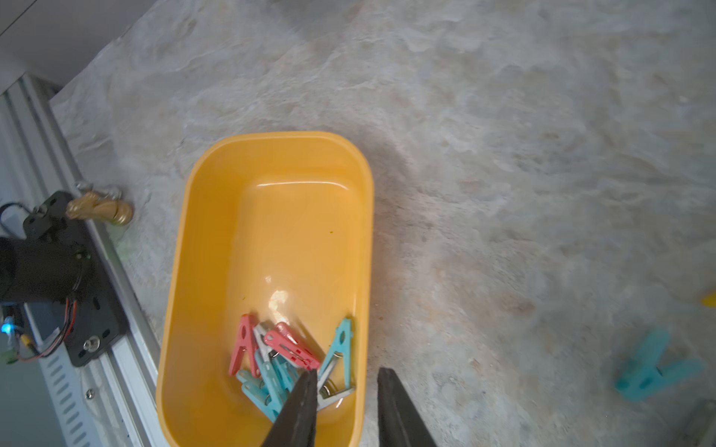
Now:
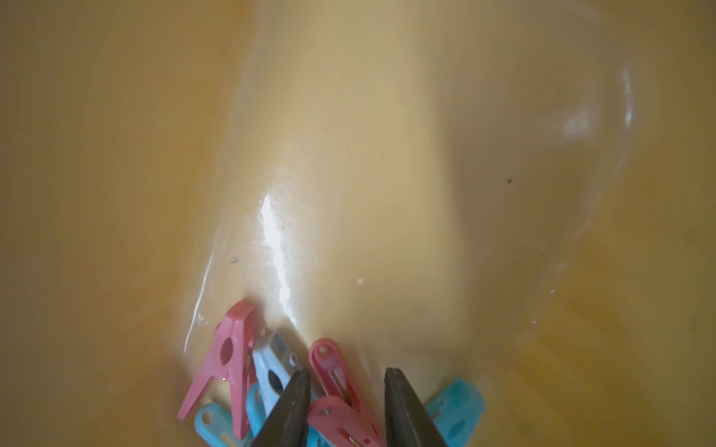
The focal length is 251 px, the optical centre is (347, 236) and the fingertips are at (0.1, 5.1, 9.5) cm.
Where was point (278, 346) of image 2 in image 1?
[264, 326]
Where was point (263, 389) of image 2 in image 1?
[259, 345]
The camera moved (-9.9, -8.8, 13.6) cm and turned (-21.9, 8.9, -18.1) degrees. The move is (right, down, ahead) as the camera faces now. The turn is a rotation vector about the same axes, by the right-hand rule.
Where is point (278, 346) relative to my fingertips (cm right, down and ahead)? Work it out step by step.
Same point in image 1: (264, 326)
Lens distortion: small
Without the rotation = (264, 326) rotated by (21.9, -8.9, 18.1) degrees = (213, 194)
Shift in y = 194 − 346 = -152 px
Pixels from centre = 194 − 236 = -42 px
Depth = (focal length × move down − pixels from centre × move ahead) / shift = (251 × (-8.8) − (-42) × 13.6) / (-152) = (-2208.8 − (-571.2)) / (-152) = -1637.6 / (-152) = 10.8 cm
Right of the camera ≈ -3.0 cm
Down from the camera ≈ 4.4 cm
Offset = (right, down, depth) − fingertips = (-3.0, 4.4, 10.8) − (0.1, 5.1, 9.5) = (-3.1, -0.7, 1.3) cm
Would the fingertips close on that exact spot? maybe
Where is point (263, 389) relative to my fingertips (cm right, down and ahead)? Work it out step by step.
Same point in image 1: (259, 345)
Lens distortion: small
Without the rotation = (259, 345) rotated by (21.9, -8.9, 18.1) degrees = (205, 210)
Shift in y = 210 − 389 = -179 px
Pixels from centre = 210 − 236 = -26 px
Depth = (focal length × move down − pixels from centre × move ahead) / shift = (251 × (-8.8) − (-26) × 13.6) / (-179) = (-2208.8 − (-353.6)) / (-179) = -1855.2 / (-179) = 10.4 cm
Right of the camera ≈ -3.5 cm
Down from the camera ≈ 5.9 cm
Offset = (right, down, depth) − fingertips = (-3.5, 5.9, 10.4) − (0.1, 5.1, 9.5) = (-3.6, 0.8, 0.9) cm
Would the fingertips close on that exact spot? maybe
